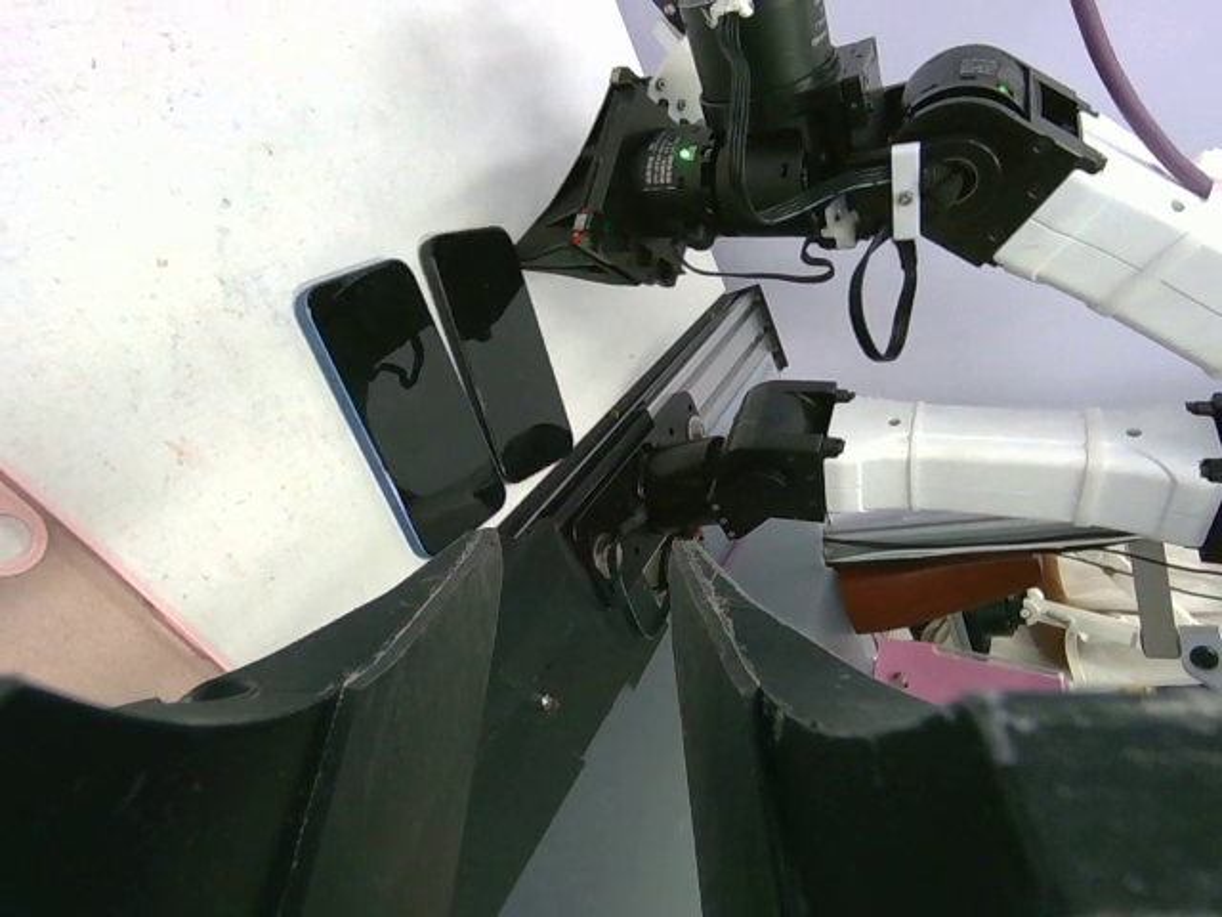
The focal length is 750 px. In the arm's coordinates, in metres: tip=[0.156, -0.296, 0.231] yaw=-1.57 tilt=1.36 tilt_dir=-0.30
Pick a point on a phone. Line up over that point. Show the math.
Phone: at (367, 323)
Spot straight below the gripper: (122, 616)
Gap right in the image ≈ 0.076 m
Gap up in the image ≈ 0.148 m
Image right, in the arm's axes = (cos(yaw), sin(yaw)) = (cos(-1.57), sin(-1.57)) = (0.001, -1.000)
Image up, in the arm's axes = (-sin(yaw), cos(yaw)) = (1.000, 0.001)
Move = gap right × image right + gap up × image up = 0.076 × (0.001, -1.000) + 0.148 × (1.000, 0.001) = (0.148, -0.076) m
New position = tip + move = (0.156, -0.296) + (0.148, -0.076) = (0.304, -0.372) m
Distance to move = √(0.148² + (-0.076)²) = 0.166 m
Lined up to begin with (within 0.02 m)? 0.166 ≥ 0.02, so no
